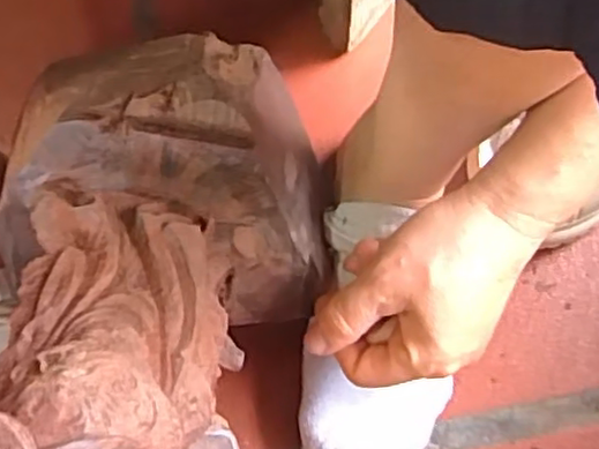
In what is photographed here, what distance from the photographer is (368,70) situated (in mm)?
529

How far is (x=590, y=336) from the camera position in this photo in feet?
1.484

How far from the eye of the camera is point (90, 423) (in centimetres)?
22.0

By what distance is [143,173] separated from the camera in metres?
0.354

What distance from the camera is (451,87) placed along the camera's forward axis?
30.1cm

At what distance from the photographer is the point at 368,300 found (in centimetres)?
33.7

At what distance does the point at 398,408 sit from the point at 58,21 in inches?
14.66

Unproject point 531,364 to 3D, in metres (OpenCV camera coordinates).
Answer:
(0.140, 0.084, 0.449)

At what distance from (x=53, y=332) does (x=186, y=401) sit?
0.174ft

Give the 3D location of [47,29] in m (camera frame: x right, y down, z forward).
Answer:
(-0.184, -0.143, 0.559)

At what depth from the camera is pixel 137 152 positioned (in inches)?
13.73

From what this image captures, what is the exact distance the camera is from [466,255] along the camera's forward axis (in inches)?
12.68

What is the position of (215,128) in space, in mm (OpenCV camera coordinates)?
(-39, -44, 351)

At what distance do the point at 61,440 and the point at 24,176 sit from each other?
17.6 centimetres

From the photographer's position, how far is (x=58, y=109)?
0.376 metres
